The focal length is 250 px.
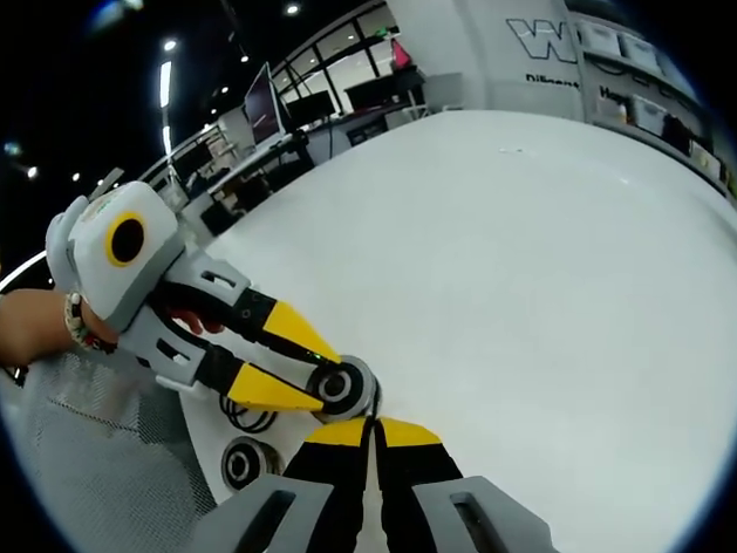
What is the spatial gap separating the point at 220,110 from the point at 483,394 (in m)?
5.969

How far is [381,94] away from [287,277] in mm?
3108

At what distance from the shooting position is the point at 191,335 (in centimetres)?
11.2

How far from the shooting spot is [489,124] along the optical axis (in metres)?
0.540

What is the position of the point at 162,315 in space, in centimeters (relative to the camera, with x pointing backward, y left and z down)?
(-11.0, 12.5, 2.1)

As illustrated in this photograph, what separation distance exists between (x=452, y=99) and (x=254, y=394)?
7.883ft

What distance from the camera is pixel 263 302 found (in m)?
0.131

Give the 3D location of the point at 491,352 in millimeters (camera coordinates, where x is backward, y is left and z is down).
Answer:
(-128, -73, 44)

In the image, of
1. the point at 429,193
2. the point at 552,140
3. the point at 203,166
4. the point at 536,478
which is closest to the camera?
the point at 536,478

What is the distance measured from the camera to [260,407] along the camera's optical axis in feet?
0.336

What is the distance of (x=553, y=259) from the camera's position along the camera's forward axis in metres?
0.159

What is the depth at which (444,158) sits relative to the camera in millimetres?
383

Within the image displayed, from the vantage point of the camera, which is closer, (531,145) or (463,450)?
(463,450)

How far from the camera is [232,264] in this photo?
1.126 ft

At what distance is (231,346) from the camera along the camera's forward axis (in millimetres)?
207

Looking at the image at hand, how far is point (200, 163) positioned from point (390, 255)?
3719 mm

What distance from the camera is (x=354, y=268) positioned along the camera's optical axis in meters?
0.228

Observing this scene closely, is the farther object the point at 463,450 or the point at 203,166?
the point at 203,166

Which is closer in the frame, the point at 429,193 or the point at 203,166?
the point at 429,193

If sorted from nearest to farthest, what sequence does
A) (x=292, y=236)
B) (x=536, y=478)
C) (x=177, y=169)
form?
(x=536, y=478) → (x=292, y=236) → (x=177, y=169)

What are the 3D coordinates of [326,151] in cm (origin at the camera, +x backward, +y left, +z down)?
(-188.5, 35.6, -105.7)

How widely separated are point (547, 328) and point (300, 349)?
5.92 inches

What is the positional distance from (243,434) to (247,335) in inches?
3.08
